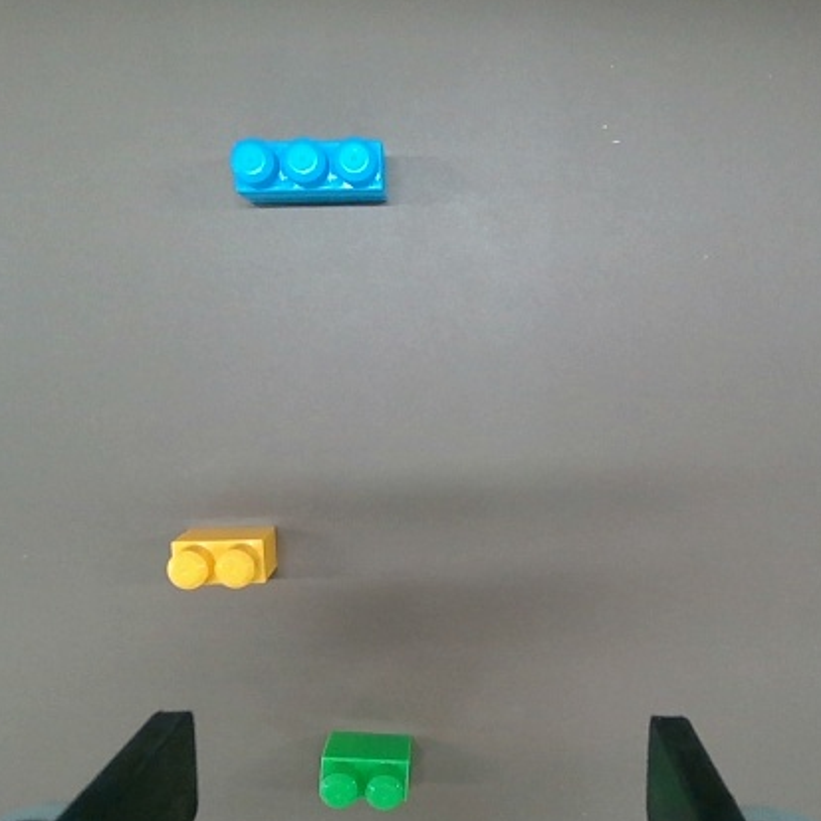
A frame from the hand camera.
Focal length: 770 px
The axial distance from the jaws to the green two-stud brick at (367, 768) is 36.8 cm.
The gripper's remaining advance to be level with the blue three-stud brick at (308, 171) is 33.5 cm.
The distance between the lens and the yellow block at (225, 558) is 50.5 cm.
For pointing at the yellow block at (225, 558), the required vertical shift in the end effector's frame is down.
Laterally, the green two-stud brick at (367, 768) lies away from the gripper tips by 6.7 cm to the left.
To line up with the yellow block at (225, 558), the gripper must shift left.
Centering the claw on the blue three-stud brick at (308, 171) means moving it 9.4 cm to the left and 20.4 cm up.
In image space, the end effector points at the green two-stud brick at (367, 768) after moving down.
